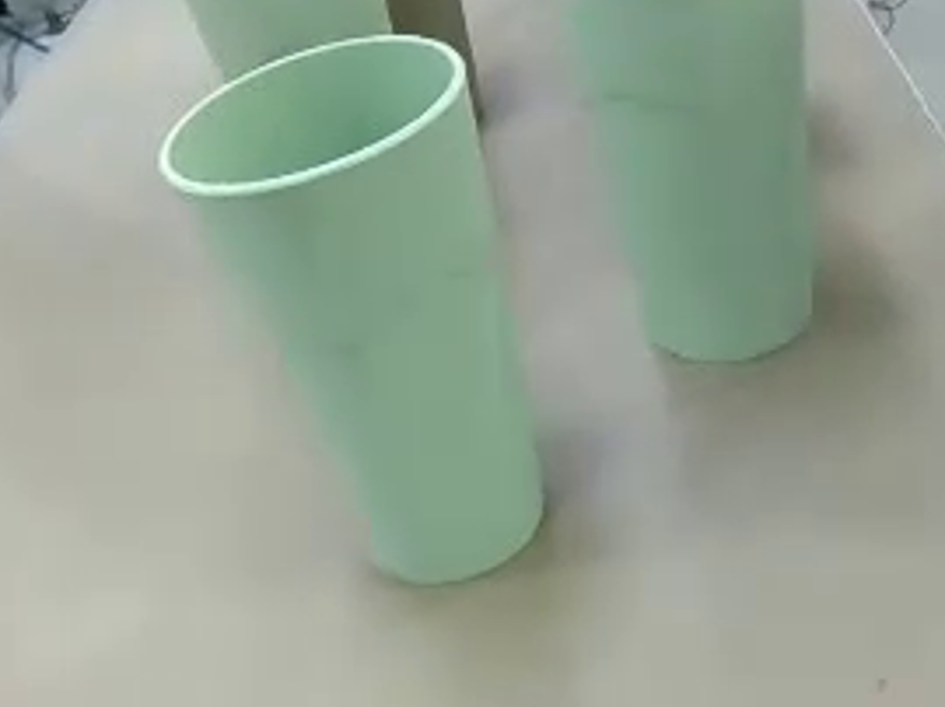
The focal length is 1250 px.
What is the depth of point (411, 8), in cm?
59.1
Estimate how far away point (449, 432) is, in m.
0.37
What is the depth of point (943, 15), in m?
2.62
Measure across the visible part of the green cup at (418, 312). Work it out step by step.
Real span ≈ 16.9 cm
Endpoints: (282, 62), (533, 523)
Span in the image = √((533 - 282)² + (523 - 62)²) = 525 px
